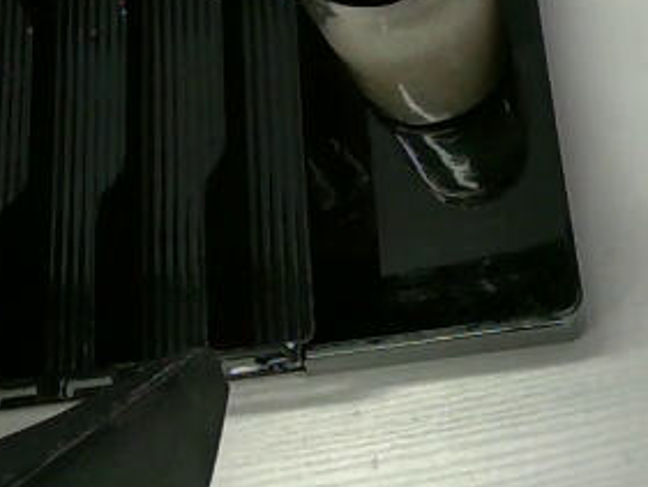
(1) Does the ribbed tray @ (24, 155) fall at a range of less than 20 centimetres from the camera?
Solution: nope
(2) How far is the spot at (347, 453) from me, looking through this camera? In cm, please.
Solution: 33.3
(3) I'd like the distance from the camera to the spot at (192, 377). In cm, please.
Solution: 14.3
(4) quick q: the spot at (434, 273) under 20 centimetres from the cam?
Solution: nope
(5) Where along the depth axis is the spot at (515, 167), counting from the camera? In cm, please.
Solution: 34.0
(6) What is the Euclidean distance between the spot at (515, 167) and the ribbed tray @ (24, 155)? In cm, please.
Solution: 20.3
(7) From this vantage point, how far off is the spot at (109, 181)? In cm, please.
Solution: 38.2
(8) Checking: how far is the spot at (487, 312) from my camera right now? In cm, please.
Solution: 32.8
